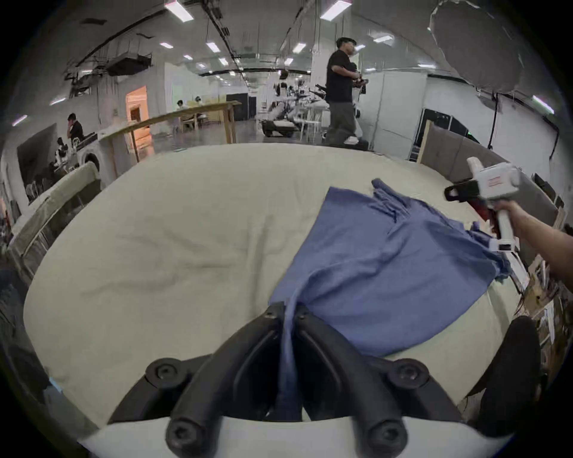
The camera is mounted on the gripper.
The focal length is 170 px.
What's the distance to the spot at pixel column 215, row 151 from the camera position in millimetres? 755 mm from the camera.
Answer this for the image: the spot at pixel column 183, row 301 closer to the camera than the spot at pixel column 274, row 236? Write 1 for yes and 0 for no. 1
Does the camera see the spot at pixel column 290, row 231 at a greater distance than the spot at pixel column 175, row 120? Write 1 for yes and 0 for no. 0
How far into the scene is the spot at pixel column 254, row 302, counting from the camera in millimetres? It's roughly 195 mm from the lens.
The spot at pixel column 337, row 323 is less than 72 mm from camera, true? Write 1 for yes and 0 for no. 0
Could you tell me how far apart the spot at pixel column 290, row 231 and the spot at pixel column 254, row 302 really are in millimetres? Estimated: 146 mm.
